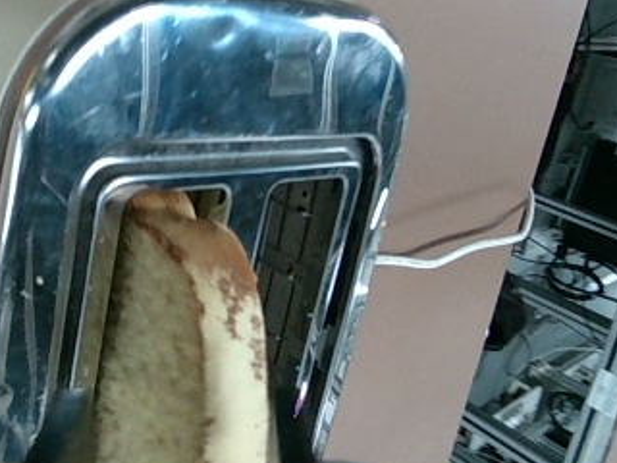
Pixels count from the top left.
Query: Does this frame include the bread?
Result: Yes
